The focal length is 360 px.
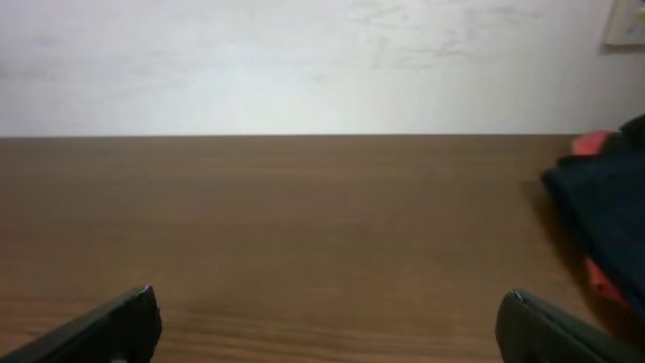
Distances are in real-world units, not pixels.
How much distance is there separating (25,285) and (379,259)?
1.139 feet

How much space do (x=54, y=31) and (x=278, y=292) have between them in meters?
0.593

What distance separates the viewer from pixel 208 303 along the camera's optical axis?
1.070 feet

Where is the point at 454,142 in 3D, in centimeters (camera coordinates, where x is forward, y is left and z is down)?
(57.4, -21.0, -6.2)

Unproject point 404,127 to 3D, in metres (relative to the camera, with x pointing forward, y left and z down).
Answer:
(0.609, -0.139, -0.092)

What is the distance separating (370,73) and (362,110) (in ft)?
0.205

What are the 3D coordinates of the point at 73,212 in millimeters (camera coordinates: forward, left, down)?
(466, 318, 39)

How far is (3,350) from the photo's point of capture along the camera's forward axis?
29.7 centimetres

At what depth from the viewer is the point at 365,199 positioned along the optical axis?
1.478ft

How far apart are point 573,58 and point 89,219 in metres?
0.703

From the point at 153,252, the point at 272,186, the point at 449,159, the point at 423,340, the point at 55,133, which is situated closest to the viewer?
the point at 423,340

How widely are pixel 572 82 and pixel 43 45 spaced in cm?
86.1

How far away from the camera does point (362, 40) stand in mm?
547

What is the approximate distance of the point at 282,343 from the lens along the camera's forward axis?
28.6cm

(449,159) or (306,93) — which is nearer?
(449,159)

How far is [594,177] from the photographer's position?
0.389 m

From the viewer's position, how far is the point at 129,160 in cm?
58.7

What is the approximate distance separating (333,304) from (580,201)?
275 millimetres

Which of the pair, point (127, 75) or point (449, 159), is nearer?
point (449, 159)

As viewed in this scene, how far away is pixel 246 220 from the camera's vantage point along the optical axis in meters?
0.431

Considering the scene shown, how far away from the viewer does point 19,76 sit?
2.109 ft

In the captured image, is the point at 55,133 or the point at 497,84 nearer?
the point at 497,84

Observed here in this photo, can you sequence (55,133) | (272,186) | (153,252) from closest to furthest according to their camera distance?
(153,252) → (272,186) → (55,133)
